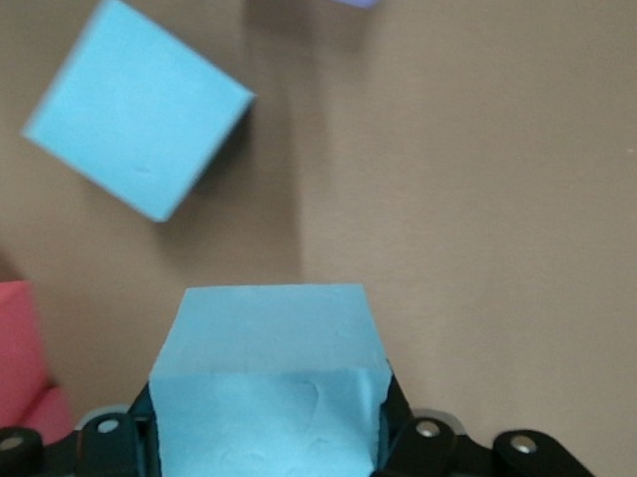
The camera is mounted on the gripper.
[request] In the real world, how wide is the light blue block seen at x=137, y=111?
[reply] 6.1cm.
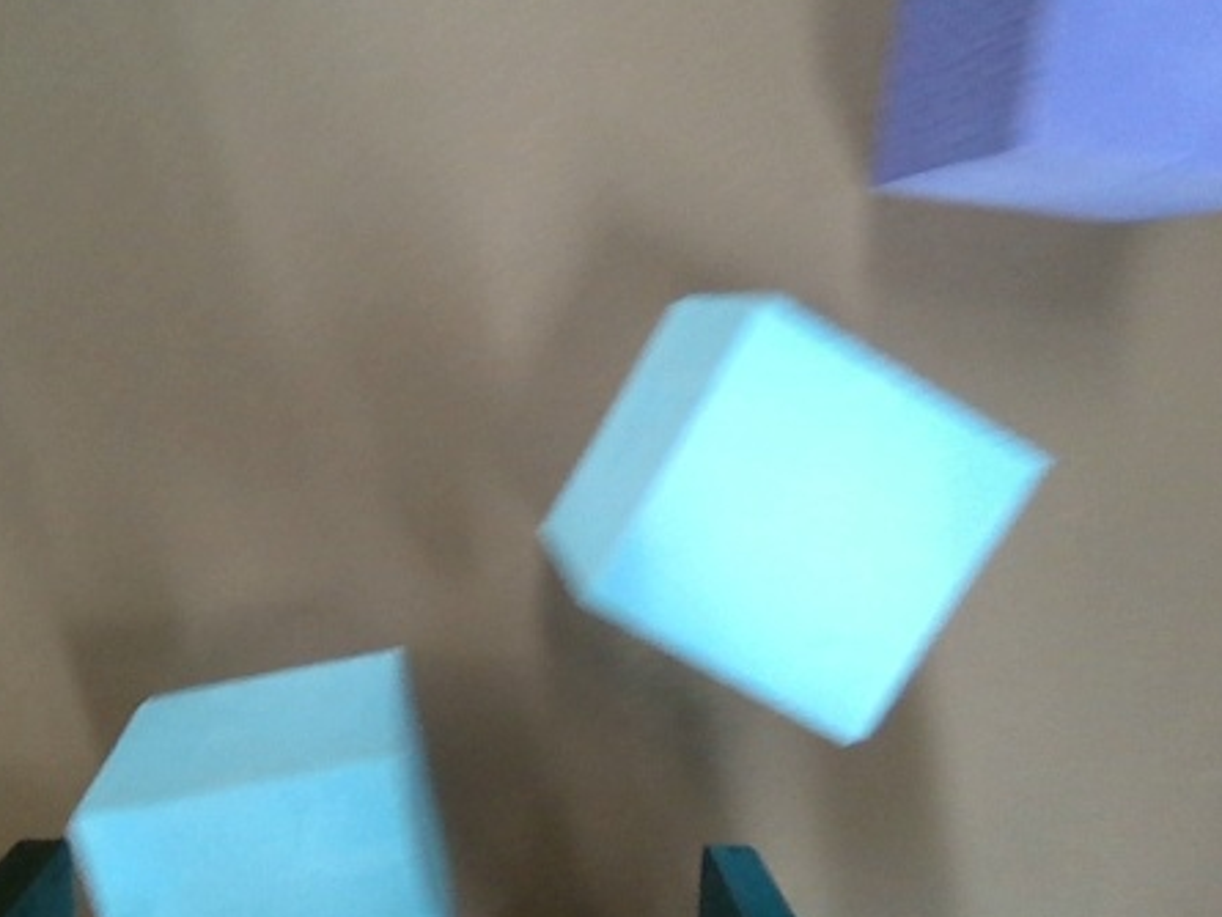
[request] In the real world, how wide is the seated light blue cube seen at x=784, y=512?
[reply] 7.9cm.
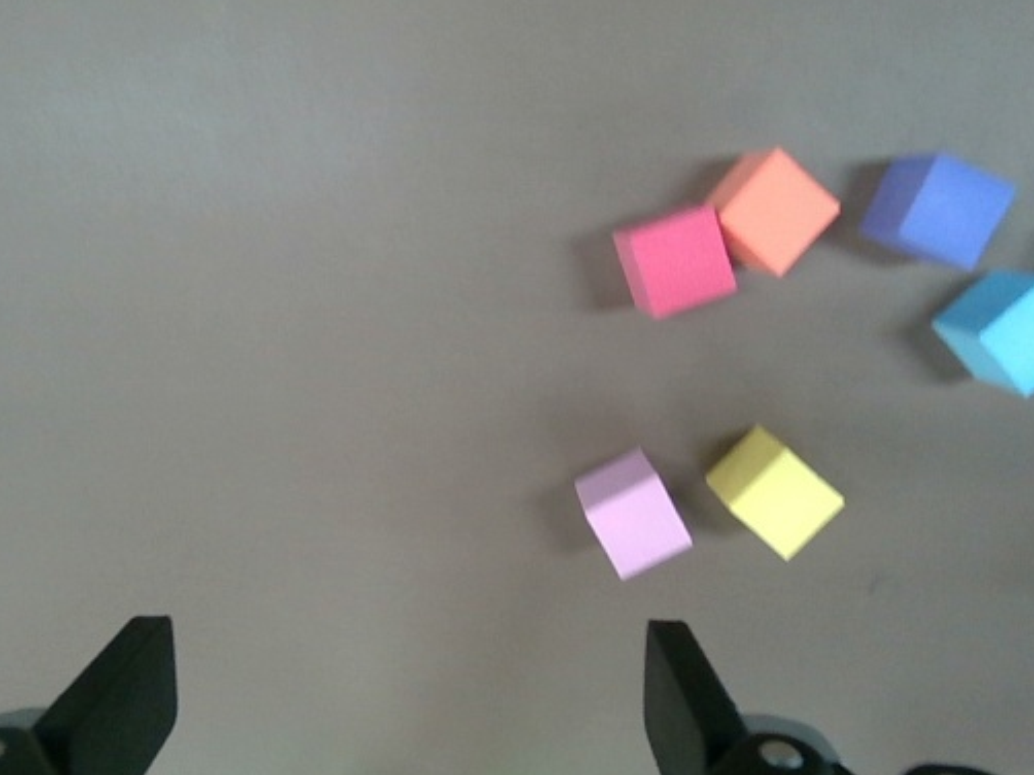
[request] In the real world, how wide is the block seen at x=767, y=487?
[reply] 8.4cm.
